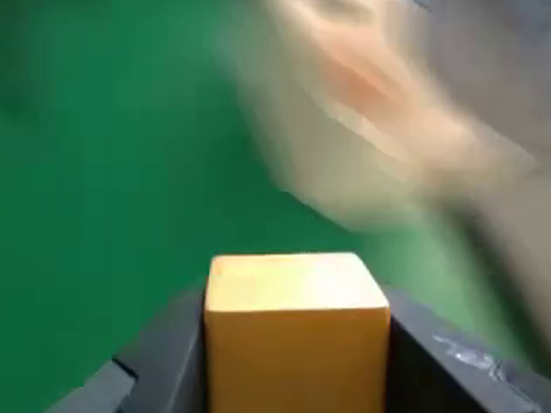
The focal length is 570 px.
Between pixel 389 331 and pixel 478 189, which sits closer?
pixel 389 331

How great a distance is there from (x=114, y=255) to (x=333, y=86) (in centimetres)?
18.2

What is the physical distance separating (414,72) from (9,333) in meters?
0.379

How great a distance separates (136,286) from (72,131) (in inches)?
4.83

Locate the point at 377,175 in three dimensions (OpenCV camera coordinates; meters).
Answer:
(0.063, -0.019, 0.358)

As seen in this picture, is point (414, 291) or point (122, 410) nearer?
point (122, 410)

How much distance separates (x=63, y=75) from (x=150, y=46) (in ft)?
0.280

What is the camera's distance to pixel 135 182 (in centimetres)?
36.2

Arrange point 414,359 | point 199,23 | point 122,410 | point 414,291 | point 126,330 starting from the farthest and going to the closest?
point 199,23, point 414,291, point 126,330, point 414,359, point 122,410

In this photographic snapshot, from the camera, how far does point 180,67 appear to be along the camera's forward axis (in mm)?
457

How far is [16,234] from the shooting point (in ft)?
1.004

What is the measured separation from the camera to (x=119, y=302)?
30.4 cm

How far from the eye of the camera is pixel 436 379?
0.078m

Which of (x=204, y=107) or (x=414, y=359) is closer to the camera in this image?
(x=414, y=359)

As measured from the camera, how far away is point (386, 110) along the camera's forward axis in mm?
471

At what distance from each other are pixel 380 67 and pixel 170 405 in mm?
468

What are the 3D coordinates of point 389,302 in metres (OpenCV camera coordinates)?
(0.020, 0.017, 0.099)

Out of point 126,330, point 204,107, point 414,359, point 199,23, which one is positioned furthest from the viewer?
point 199,23

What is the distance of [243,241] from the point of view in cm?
36.4

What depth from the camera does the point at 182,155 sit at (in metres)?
0.393

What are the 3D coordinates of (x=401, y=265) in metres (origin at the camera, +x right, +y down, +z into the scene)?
(0.088, 0.042, 0.403)

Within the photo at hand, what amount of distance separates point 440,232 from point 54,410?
40.8cm

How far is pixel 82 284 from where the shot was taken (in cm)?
30.2
